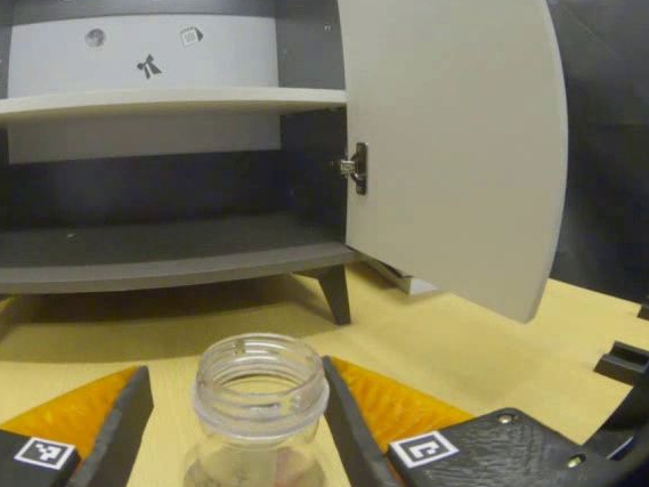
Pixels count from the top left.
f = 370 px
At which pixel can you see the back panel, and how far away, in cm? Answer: <140, 49>, 49 centimetres
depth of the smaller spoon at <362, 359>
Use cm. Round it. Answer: I don't see any smaller spoon in this image.
